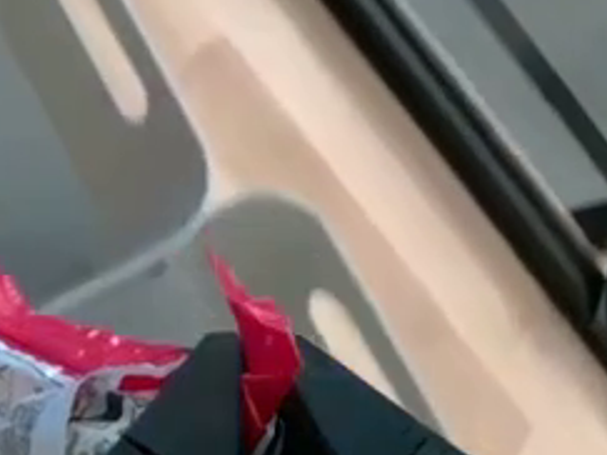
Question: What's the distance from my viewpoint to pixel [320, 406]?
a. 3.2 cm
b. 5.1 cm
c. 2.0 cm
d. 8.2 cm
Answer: d

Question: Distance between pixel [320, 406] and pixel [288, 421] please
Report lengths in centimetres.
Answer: 0.6 cm

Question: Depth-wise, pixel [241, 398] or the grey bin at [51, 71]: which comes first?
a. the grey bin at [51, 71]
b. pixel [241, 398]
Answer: b

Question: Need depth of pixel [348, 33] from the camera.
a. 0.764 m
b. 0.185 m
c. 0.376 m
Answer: c

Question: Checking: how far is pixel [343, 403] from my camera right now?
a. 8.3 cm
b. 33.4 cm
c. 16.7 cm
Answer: a

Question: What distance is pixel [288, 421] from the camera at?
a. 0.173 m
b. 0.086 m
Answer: b

